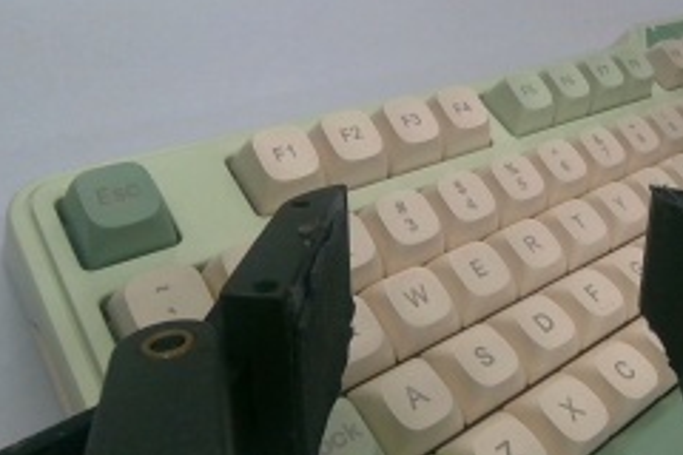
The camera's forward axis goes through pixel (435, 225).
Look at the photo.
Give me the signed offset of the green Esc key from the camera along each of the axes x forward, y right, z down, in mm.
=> 122, -63, -2
